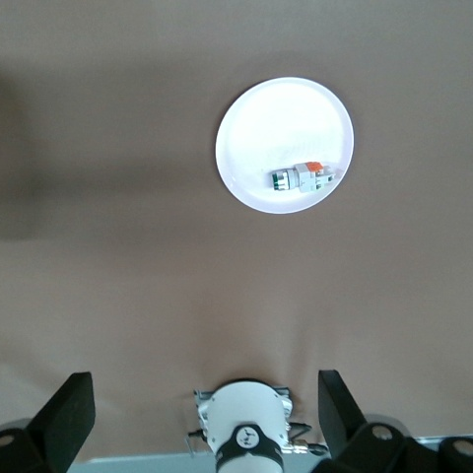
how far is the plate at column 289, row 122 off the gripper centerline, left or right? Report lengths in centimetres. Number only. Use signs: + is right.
9.2

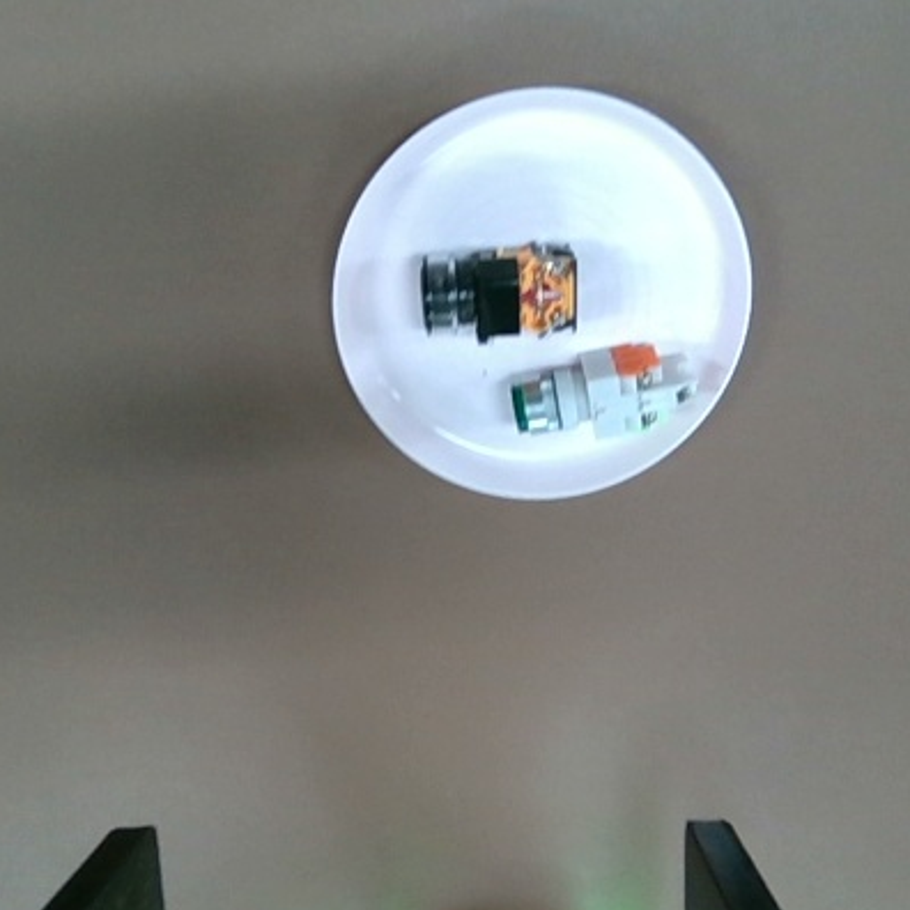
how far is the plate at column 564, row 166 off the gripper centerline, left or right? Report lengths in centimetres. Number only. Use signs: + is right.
4.8

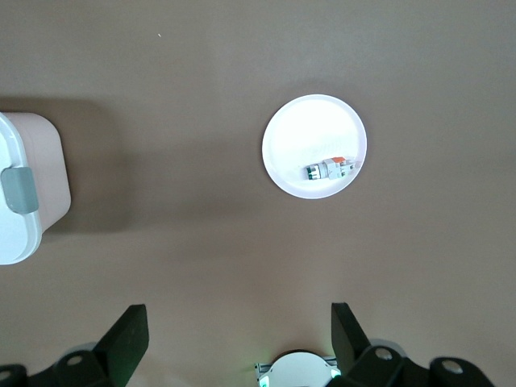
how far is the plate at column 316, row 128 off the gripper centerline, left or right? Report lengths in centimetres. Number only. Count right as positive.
11.5

